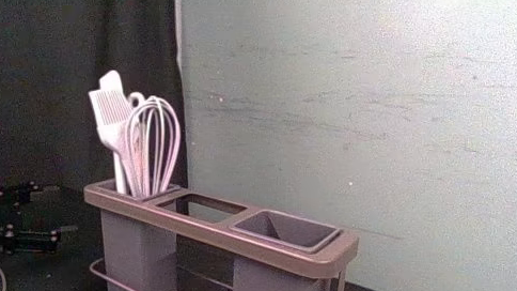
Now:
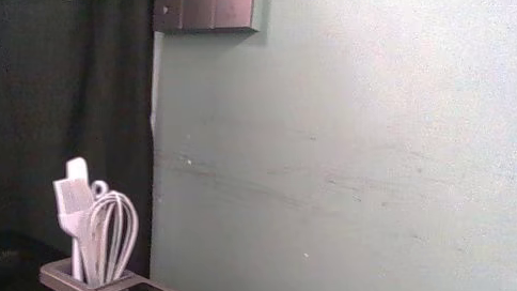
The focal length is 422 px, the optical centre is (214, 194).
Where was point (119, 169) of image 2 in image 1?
hidden
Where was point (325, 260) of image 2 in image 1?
[371, 186]
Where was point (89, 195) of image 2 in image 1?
[126, 106]
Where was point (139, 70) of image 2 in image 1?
[161, 5]
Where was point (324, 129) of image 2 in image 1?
[364, 45]
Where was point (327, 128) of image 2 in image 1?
[367, 44]
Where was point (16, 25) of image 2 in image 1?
out of view
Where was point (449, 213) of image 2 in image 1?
[509, 121]
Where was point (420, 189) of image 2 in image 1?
[475, 99]
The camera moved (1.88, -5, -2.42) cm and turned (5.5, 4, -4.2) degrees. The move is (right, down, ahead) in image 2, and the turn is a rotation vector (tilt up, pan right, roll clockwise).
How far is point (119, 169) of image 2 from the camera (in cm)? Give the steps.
In image 1: hidden, so can't triangulate
Depth by eye ≈ 102.3 cm
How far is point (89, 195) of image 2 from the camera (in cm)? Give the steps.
In image 1: (126, 106)
Lens distortion: small
With the camera's turn undone = (126, 106) rotated by (-5.5, -4, 4.2) degrees = (102, 139)
Parallax in y = 139 − 195 = -56 px
Pixels from centre = 139 − 194 = -55 px
Depth = (focal length × move down − pixels from centre × move ahead) ÷ parallax = (422 × (-5) − (-55) × (-2.42)) ÷ (-56) = (-2110 − 133.1) ÷ (-56) = -2243.1 ÷ (-56) = 40.1 cm
